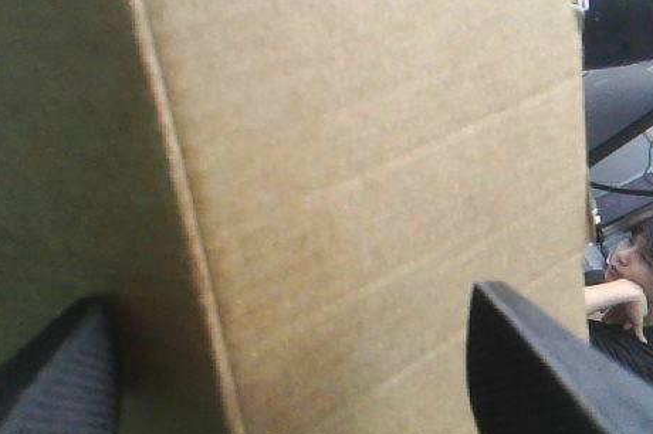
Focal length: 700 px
1. How far does the arm still need to advance before the fingertips are even with the box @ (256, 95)? No need to be exact.
7 millimeters
2. Please state the horizontal and vertical adjustment that aligns the gripper's axis with the box. No need to be exact.
6 millimeters to the left, 42 millimeters up
